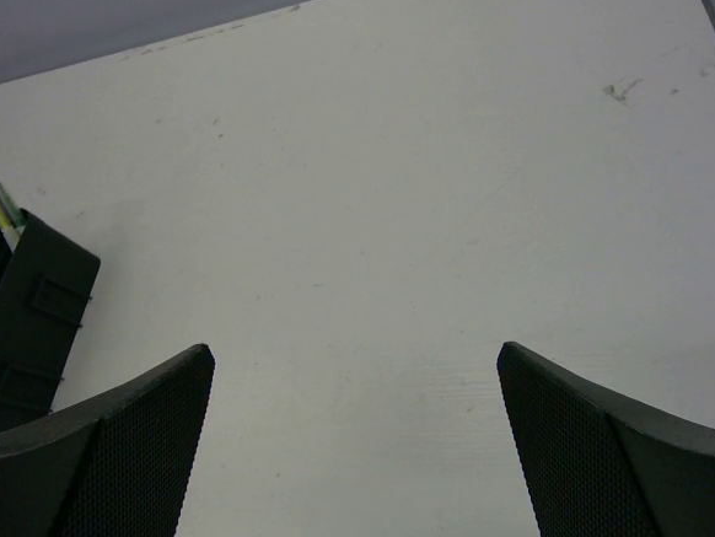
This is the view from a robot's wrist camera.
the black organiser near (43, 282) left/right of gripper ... Left.
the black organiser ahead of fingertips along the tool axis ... 0.224 m.
